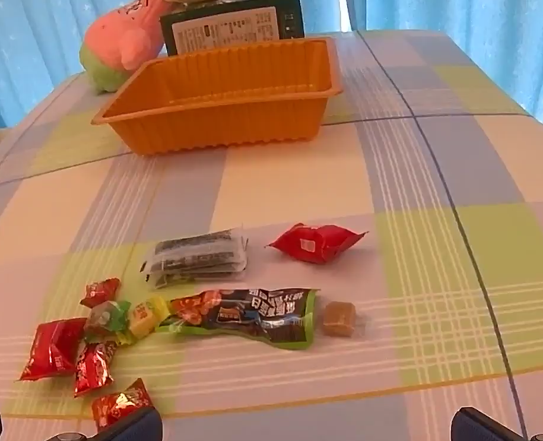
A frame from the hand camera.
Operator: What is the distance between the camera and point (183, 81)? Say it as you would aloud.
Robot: sixty-one centimetres
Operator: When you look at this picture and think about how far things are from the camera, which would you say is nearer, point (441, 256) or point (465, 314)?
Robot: point (465, 314)
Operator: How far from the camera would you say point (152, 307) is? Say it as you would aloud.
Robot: thirty-two centimetres
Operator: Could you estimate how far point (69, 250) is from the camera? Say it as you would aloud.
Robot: forty-one centimetres
